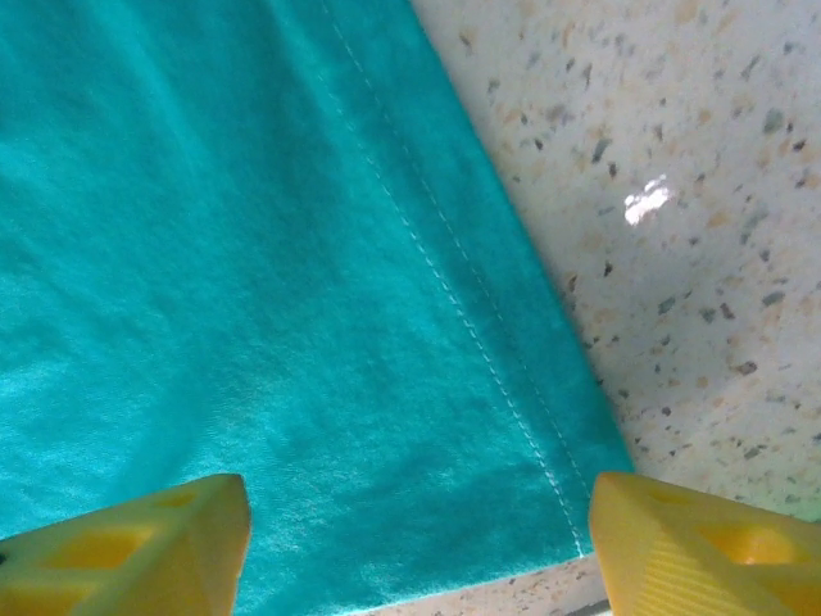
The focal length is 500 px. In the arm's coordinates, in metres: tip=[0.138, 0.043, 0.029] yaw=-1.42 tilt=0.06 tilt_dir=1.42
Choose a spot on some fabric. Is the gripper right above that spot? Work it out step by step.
Fabric: pixel (272, 276)
Spot straight below the gripper: (424, 431)
Gap right in the image ≈ -0.029 m
Gap up in the image ≈ 0.037 m
Image right, in the arm's axes = (cos(yaw), sin(yaw)) = (cos(-1.42), sin(-1.42)) = (0.150, -0.989)
Image up, in the arm's axes = (-sin(yaw), cos(yaw)) = (0.989, 0.150)
Move = gap right · image right + gap up · image up = -0.029 · (0.150, -0.989) + 0.037 · (0.989, 0.150) = (0.032, 0.034) m
Target = tip + move = (0.138, 0.043) + (0.032, 0.034) = (0.170, 0.077) m
Distance to move = √(0.032² + 0.034²) = 0.047 m
Lined up (within 0.02 m)? 0.047 ≥ 0.02, so no
